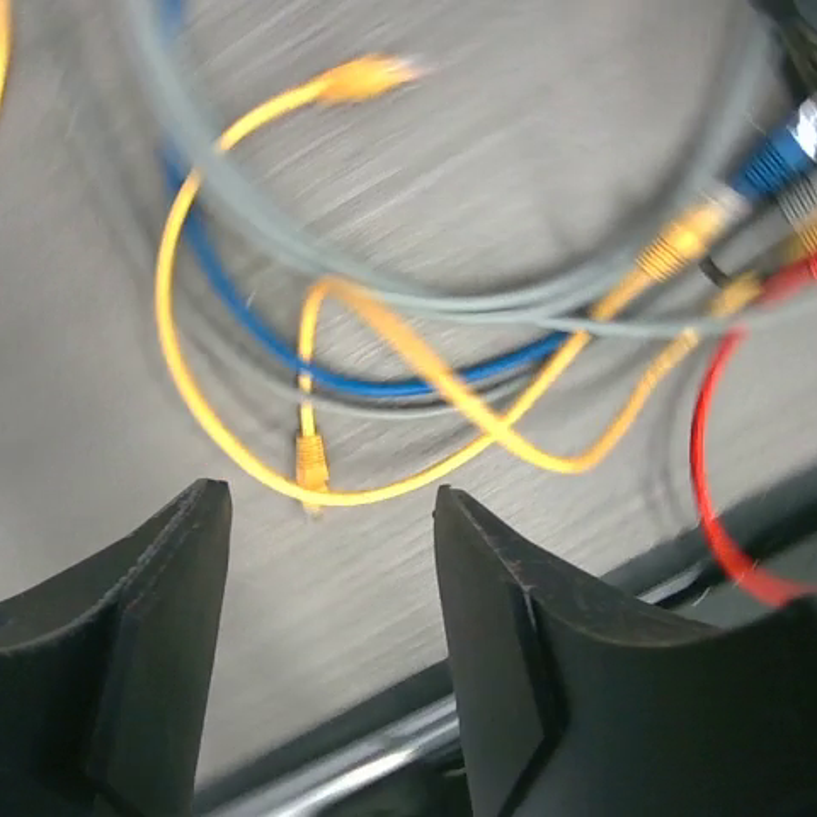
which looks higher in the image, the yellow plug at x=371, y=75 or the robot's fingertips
the yellow plug at x=371, y=75
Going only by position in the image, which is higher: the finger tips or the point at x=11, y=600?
the finger tips
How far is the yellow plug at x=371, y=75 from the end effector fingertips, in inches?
8.0 in
